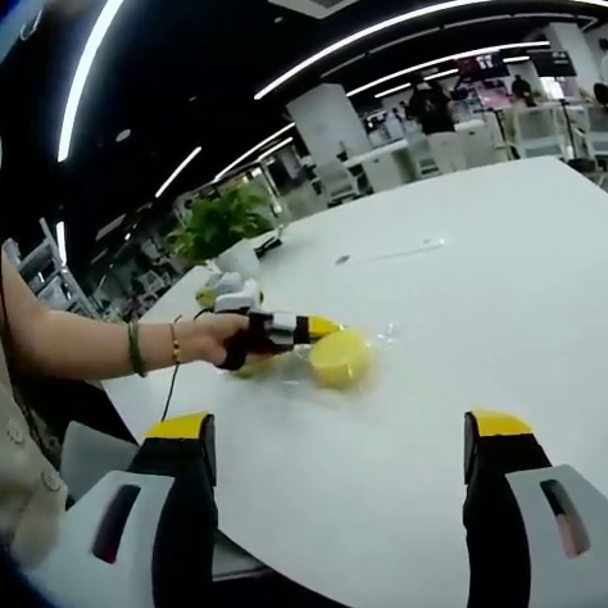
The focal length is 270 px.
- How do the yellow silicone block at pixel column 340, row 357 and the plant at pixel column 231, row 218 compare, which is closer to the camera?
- The yellow silicone block.
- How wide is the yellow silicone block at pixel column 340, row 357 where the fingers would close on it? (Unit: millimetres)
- 76 mm.
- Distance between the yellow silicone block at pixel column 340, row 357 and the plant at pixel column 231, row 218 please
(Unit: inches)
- 27.9 in.
